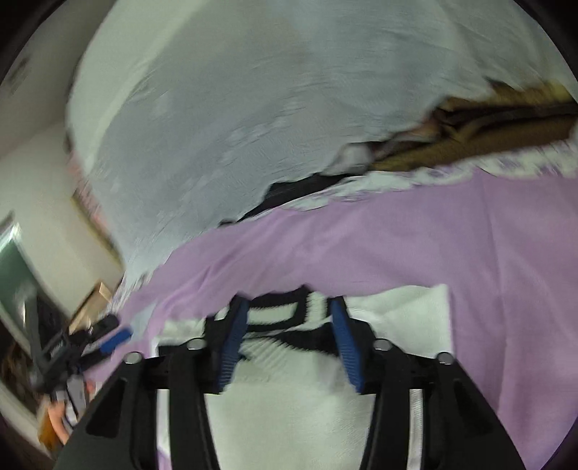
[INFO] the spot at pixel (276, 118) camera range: 43.8 centimeters.
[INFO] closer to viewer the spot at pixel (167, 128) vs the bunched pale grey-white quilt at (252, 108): The bunched pale grey-white quilt at (252, 108).
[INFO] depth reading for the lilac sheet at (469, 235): 17.6 centimeters.
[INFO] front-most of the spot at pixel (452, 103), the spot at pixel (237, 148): The spot at pixel (452, 103).
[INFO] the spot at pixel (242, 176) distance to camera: 56.4 centimeters.
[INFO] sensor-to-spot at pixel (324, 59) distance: 30.7 centimeters.
